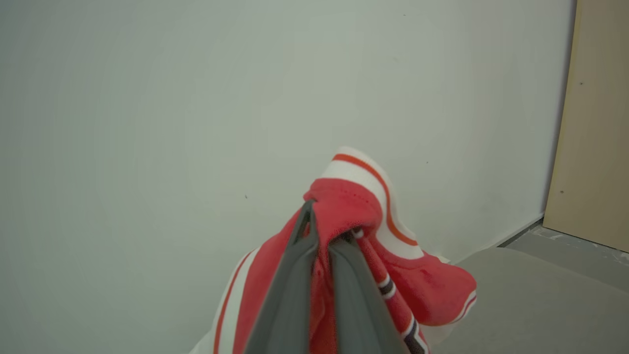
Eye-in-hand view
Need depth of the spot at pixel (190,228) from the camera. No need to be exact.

Approximately 48 cm

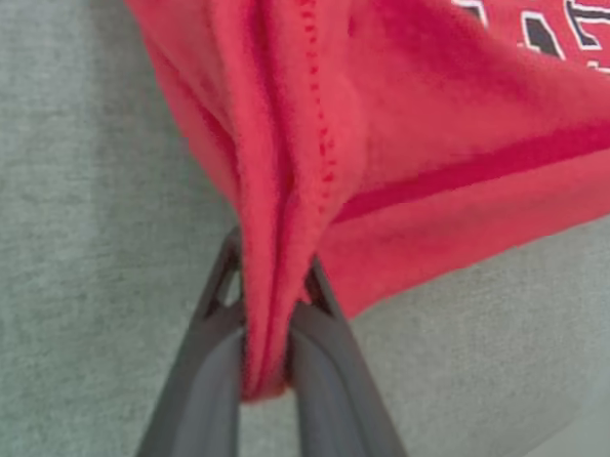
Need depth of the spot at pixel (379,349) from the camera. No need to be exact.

Approximately 16 cm

